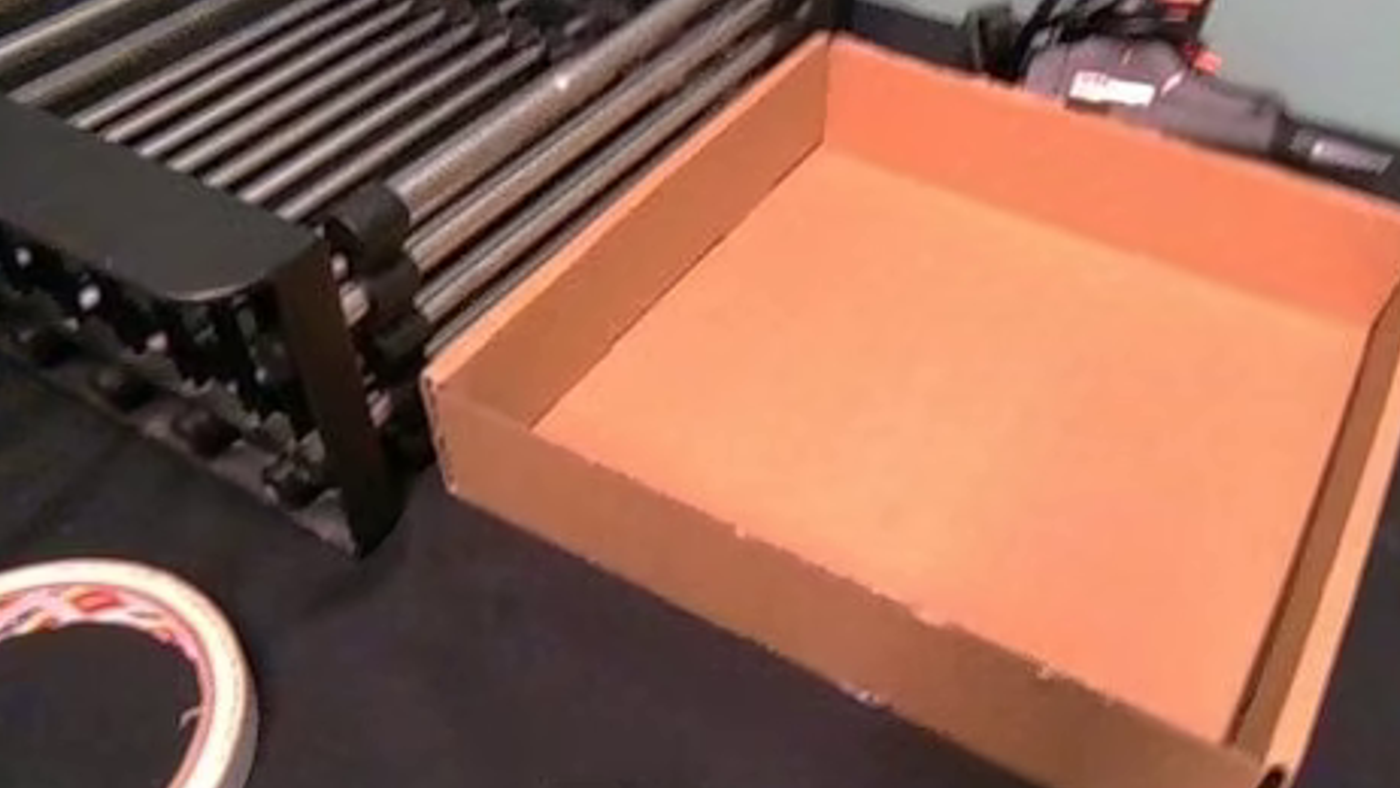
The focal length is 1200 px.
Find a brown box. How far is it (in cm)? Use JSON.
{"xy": [980, 395], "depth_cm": 33.2}
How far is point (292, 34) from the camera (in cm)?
43.6
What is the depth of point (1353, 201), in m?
0.336
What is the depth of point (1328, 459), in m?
0.321
